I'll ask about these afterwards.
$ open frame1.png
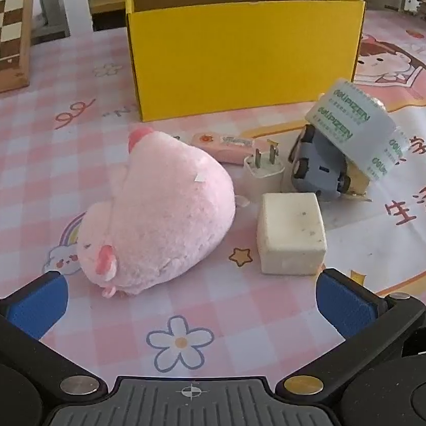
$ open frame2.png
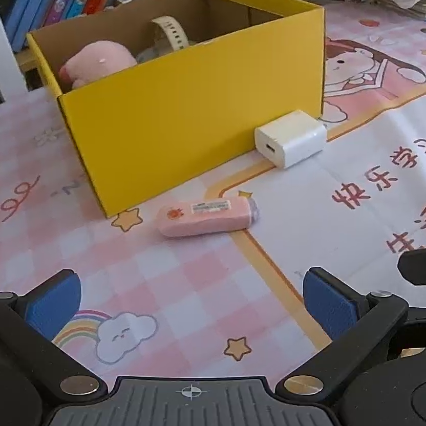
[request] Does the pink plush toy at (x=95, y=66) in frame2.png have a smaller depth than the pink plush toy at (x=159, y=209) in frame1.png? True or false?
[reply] False
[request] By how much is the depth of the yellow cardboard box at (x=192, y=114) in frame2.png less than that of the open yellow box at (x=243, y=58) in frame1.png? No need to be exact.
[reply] 6 cm
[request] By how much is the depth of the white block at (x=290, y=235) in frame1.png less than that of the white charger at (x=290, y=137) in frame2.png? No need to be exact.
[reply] 8 cm
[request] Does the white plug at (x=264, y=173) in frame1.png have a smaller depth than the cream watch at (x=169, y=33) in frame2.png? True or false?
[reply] True
